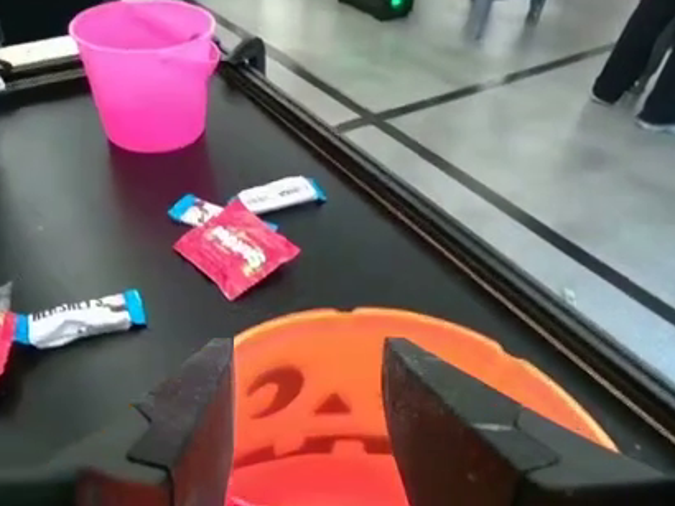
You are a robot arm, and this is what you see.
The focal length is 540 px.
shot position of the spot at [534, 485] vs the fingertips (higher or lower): lower
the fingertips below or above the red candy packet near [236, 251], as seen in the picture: below
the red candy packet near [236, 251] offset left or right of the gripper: 3 cm to the left
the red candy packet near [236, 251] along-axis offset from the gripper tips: 33 cm
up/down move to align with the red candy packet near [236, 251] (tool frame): 9 cm down
